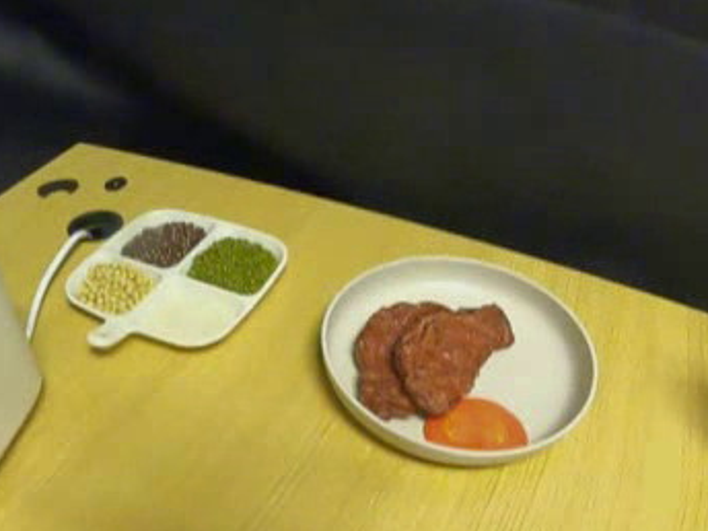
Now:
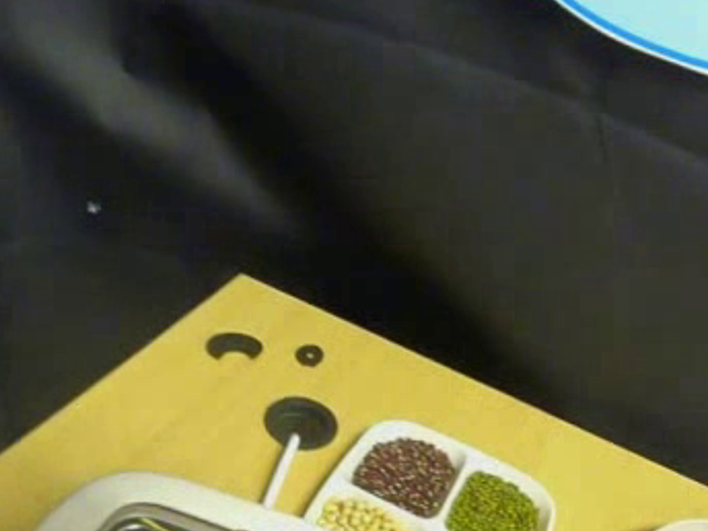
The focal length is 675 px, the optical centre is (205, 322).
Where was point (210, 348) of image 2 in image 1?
[40, 192]
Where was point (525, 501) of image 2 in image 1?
[263, 252]
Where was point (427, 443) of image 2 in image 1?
[187, 223]
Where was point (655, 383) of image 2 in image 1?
[415, 162]
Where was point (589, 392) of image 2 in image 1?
[364, 181]
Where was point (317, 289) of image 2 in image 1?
[137, 142]
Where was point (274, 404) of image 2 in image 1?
[78, 218]
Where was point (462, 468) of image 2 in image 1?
[211, 235]
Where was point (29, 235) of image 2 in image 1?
out of view
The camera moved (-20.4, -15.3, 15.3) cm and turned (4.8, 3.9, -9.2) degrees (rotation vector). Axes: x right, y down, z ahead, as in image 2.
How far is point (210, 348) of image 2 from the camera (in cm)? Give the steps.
Same point in image 1: (40, 192)
Lens distortion: too large to triangulate
Estimated depth ≈ 54.7 cm
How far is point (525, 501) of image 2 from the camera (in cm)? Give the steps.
Same point in image 1: (263, 252)
Lens distortion: too large to triangulate
Estimated depth ≈ 41.6 cm
